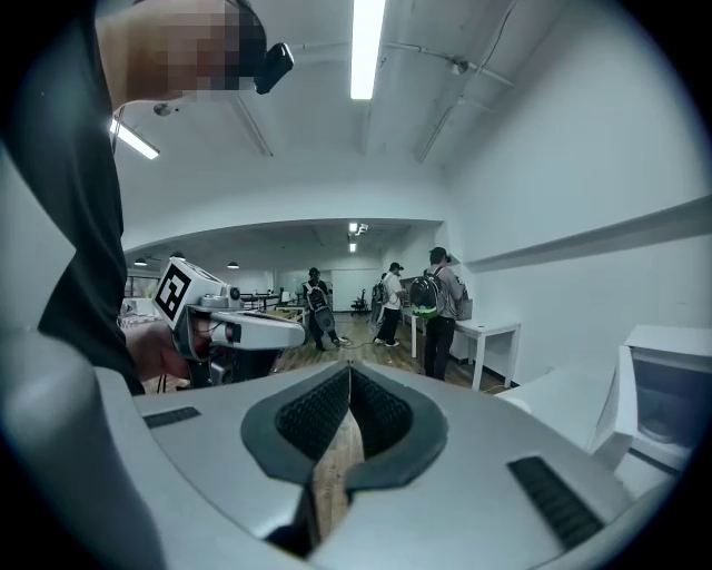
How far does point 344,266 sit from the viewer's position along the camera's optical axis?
4857mm

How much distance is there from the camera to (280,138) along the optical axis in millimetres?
1989

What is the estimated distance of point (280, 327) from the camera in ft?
0.554

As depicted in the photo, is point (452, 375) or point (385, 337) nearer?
point (452, 375)

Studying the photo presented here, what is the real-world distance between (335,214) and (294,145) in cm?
141.3

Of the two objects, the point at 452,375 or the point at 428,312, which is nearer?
the point at 428,312

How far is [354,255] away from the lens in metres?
4.891

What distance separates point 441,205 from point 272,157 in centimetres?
281.9

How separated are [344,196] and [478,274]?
2.195m

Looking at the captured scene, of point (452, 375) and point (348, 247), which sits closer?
point (452, 375)

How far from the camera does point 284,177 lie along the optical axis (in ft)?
7.352

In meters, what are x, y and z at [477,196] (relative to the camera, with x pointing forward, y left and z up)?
(1.716, -1.576, 1.074)

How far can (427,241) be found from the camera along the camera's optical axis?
3.312 meters

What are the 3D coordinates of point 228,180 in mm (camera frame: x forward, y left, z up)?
(2204, 2110, 1694)

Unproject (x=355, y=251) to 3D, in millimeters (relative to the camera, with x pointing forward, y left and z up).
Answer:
(4904, -55, 888)

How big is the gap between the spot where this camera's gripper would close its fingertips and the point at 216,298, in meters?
0.191

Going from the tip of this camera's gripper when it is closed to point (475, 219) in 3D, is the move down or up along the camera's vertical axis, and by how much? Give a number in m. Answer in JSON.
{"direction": "up", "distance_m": 0.850}

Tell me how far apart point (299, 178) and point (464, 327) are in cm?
293.7

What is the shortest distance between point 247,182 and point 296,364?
3.039 metres

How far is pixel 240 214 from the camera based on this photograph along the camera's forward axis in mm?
2218

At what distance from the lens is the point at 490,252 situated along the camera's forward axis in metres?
1.656

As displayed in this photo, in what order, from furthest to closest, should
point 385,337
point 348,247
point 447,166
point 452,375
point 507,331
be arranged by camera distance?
point 348,247
point 385,337
point 447,166
point 452,375
point 507,331

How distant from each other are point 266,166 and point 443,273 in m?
3.004

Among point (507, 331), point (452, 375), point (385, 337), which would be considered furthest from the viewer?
point (385, 337)

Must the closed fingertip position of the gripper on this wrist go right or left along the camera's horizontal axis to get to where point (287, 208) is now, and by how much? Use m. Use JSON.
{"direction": "left", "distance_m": 0.951}

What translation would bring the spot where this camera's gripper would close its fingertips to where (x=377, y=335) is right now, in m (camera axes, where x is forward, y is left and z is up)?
(3.358, -0.521, -1.110)

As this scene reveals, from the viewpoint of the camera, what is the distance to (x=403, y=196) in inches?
90.31
